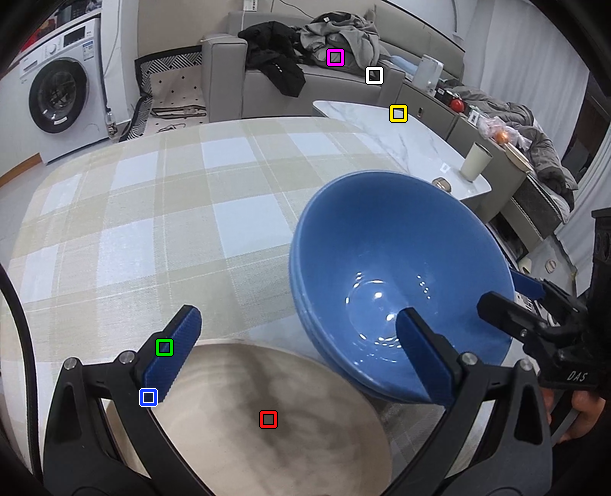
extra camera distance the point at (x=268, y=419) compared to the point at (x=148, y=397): 4 in
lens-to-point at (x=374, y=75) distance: 73 in
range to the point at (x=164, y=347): 3 in
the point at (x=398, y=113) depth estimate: 50 in
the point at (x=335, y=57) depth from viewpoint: 65 in
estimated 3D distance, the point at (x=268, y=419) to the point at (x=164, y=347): 6 in
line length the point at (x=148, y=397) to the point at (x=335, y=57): 96 in
